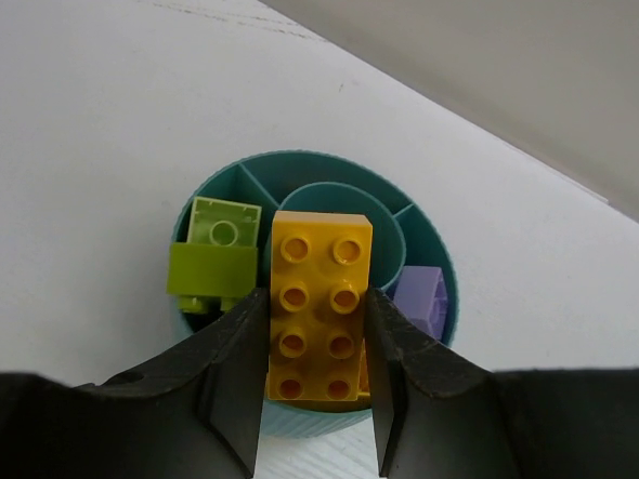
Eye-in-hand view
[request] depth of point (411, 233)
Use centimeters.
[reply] ~25.4 centimeters.
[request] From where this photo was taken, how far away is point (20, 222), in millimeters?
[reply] ~275 millimeters.
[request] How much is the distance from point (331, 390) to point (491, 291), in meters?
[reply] ~0.259 meters.
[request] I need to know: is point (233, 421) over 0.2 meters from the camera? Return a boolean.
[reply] False
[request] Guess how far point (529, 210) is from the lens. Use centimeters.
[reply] ~43.5 centimeters.
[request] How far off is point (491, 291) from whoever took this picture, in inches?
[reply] ~14.1 inches.
